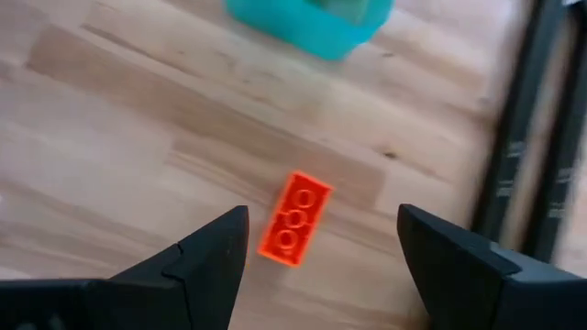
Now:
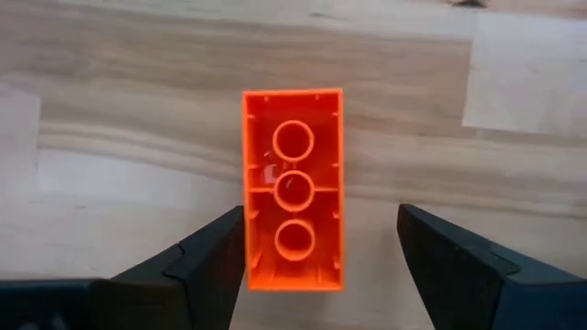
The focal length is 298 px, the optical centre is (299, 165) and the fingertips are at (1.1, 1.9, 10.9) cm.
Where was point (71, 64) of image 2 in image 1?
[197, 125]
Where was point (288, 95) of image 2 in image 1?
[310, 180]
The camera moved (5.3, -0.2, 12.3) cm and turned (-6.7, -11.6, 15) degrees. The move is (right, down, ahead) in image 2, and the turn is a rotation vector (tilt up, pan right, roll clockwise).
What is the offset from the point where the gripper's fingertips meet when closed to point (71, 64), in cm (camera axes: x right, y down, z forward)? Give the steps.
In image 1: (197, 125)
Lens distortion: small
Without the rotation = (197, 125) rotated by (6.7, 11.6, -15) degrees = (248, 111)
Disparity in x = 248 - 71 = 177 px
Pixels from centre = 248 - 299 = -51 px
Depth = (focal length * move right - pixels from centre * move ahead) / disparity = (298 * 5.3 - (-51) * 12.3) / 177 = (1579.4 - (-627.3)) / 177 = 2206.7 / 177 = 12.5 cm
Right of the camera ≈ -9.7 cm
Down from the camera ≈ -4.3 cm
From the fingertips = (right, down, depth) - fingertips = (-9.7, -4.3, 12.5) - (1.1, 1.9, 10.9) = (-10.8, -6.2, 1.6) cm
If I closed now, would that point be between the fingertips? no
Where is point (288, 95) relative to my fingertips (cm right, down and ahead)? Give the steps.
In image 1: (310, 180)
Lens distortion: small
Without the rotation = (310, 180) rotated by (6.7, 11.6, -15) degrees = (370, 134)
Disparity in x = 370 - 288 = 82 px
Pixels from centre = 370 - 299 = 71 px
Depth = (focal length * move right - pixels from centre * move ahead) / disparity = (298 * 5.3 - 71 * 12.3) / 82 = (1579.4 - 873.3) / 82 = 706.1 / 82 = 8.6 cm
Right of the camera = (x - centre x) * depth / focal length = (288 - 299) * 8.6 / 298 = -0.3 cm
Down from the camera = (y - centre y) * depth / focal length = (95 - 165) * 8.6 / 298 = -2.0 cm
From the fingertips = (right, down, depth) - fingertips = (-0.3, -2.0, 8.6) - (1.1, 1.9, 10.9) = (-1.4, -3.9, -2.3) cm
If I closed now, would that point be between the fingertips? no
